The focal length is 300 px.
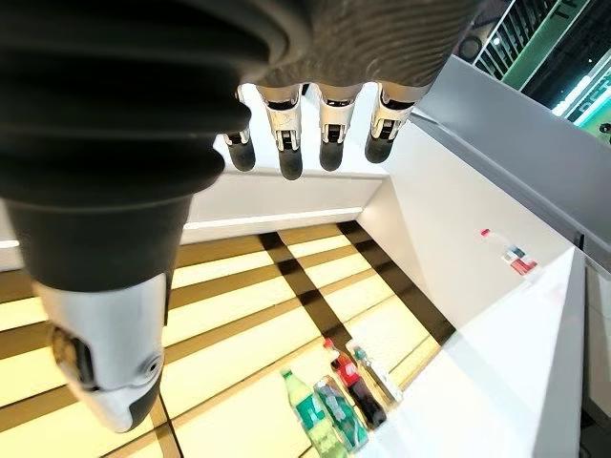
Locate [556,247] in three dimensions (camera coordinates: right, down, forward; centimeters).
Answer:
(77.0, 0.8, 87.9)

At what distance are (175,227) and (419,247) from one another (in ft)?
4.105

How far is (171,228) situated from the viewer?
0.070 meters

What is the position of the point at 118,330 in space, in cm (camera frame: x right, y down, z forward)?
(-4.1, 2.1, 7.3)

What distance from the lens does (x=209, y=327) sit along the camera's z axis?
777mm

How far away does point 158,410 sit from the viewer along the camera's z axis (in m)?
0.596

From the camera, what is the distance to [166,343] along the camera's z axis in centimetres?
70.3

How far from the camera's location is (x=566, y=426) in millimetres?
259

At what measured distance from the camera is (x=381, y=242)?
135.5 cm

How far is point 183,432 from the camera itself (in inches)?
22.95

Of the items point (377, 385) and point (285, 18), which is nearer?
point (285, 18)

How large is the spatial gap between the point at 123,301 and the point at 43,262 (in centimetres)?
1.7

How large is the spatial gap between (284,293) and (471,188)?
739mm

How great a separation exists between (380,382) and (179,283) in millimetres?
580

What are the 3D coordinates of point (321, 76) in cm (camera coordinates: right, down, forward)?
(0.9, -5.1, 9.1)

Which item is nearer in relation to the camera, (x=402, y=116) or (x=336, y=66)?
(x=336, y=66)

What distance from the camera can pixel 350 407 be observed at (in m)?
0.639

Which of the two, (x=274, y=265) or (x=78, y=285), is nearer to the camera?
(x=78, y=285)

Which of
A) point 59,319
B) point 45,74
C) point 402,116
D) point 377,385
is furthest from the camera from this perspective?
point 377,385

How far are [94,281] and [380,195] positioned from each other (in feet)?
4.539

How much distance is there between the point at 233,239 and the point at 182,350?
0.431 metres

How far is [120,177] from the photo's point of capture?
2.23 inches

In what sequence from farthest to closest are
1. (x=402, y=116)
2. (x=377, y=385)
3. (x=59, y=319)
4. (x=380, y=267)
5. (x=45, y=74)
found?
(x=380, y=267), (x=377, y=385), (x=402, y=116), (x=59, y=319), (x=45, y=74)
